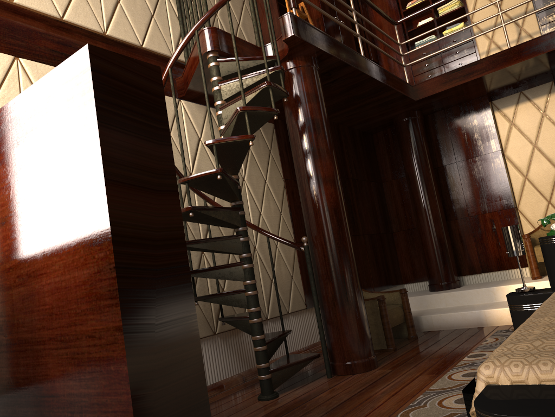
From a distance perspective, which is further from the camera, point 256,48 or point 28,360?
point 256,48

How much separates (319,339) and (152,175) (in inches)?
125

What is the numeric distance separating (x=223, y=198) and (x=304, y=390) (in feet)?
4.18

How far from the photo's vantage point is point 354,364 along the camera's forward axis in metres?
3.12

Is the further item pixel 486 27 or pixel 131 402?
pixel 486 27

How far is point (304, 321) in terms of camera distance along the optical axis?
14.2ft

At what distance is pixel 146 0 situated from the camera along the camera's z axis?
142 inches

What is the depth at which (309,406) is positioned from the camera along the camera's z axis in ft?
8.35

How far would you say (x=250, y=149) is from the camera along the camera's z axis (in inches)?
167

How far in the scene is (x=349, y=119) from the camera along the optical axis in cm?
511

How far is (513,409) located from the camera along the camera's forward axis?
40.9 inches

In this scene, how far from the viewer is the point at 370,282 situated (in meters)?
4.94

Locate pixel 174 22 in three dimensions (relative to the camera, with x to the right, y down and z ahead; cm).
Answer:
(-82, -147, 379)

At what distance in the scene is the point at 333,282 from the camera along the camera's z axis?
3211mm

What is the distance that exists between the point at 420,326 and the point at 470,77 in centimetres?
237

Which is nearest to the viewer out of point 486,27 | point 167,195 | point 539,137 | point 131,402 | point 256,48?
point 131,402

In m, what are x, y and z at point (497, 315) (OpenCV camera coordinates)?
(1.81, 0.88, 3.96)

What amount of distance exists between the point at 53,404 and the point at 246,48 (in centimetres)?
256

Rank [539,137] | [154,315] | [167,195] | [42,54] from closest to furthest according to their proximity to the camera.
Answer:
[154,315] < [167,195] < [42,54] < [539,137]

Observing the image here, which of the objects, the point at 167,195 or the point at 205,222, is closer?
the point at 167,195

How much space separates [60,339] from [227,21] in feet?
11.4

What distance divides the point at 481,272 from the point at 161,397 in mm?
4375

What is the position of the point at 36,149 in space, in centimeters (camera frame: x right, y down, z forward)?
(-89, -22, 177)
